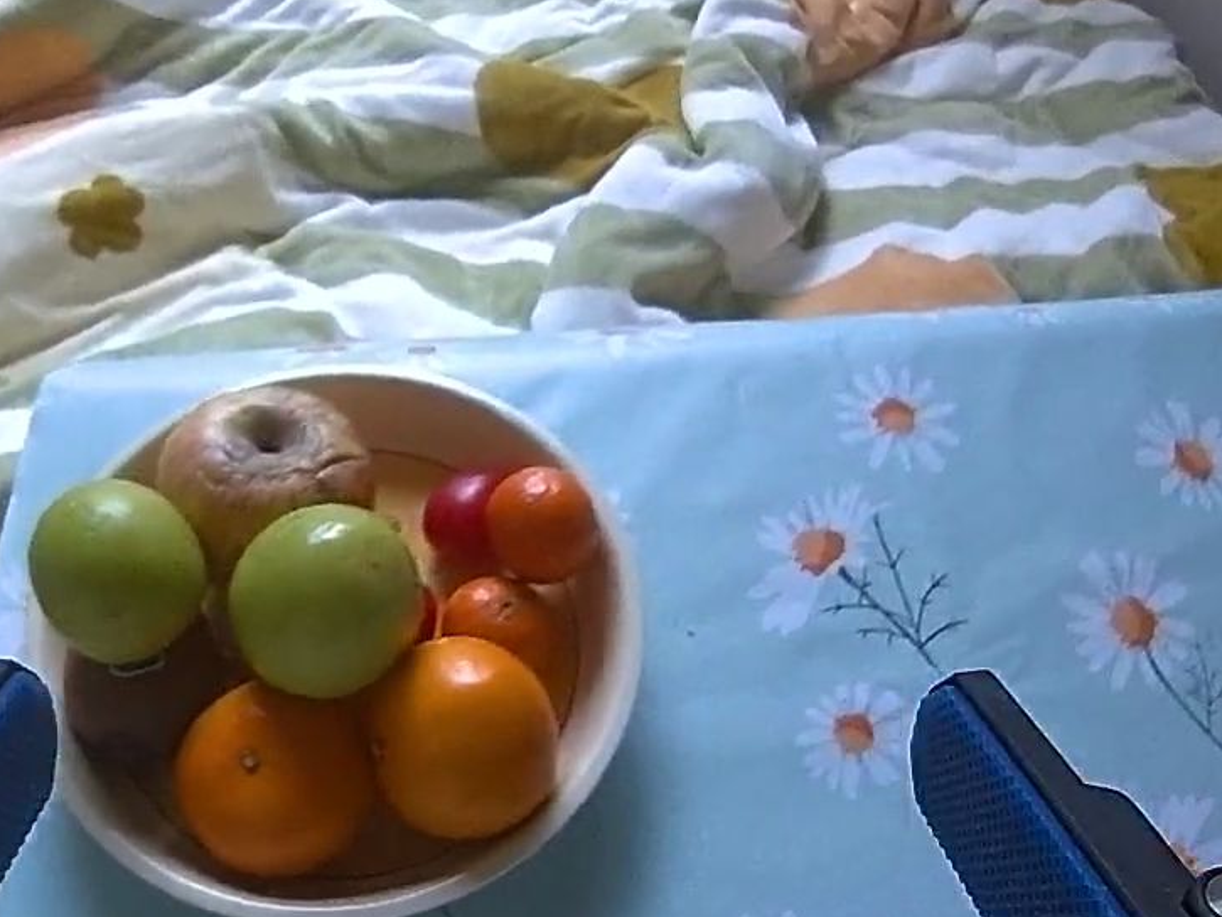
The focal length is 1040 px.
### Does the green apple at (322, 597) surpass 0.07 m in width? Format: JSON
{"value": false}

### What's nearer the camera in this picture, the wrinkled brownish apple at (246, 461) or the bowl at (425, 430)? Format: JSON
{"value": "wrinkled brownish apple"}

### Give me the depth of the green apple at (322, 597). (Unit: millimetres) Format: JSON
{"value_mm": 264}

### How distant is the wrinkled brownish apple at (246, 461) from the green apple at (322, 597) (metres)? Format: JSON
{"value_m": 0.066}

